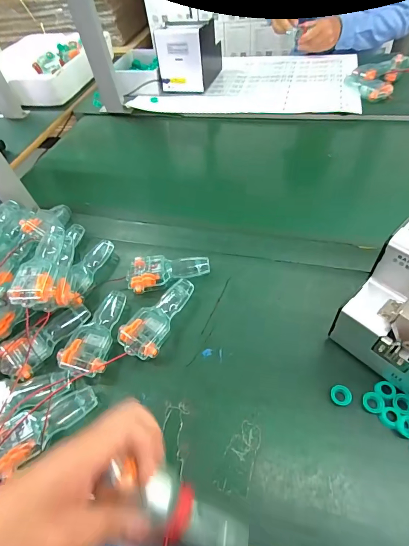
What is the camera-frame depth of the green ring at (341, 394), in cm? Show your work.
Opposite edges: (329, 395), (352, 395)
True size across the view: about 2.6 cm
Size in pixels = 352 - 329 = 23 px
Focal length: about 320 px
Depth = focal length * true size / size in pixels = 320 * 2.6 / 23 = 36.2 cm
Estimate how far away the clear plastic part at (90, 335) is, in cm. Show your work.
Opposite edges: (115, 290), (88, 376)
True size across the view: about 12.4 cm
Size in pixels = sqrt((115 - 88)^2 + (376 - 290)^2) = 90 px
Depth = focal length * true size / size in pixels = 320 * 12.4 / 90 = 44.1 cm
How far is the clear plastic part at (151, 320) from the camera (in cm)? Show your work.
Opposite edges: (186, 279), (140, 359)
True size across the view: about 13.0 cm
Size in pixels = sqrt((186 - 140)^2 + (359 - 279)^2) = 92 px
Depth = focal length * true size / size in pixels = 320 * 13.0 / 92 = 45.2 cm
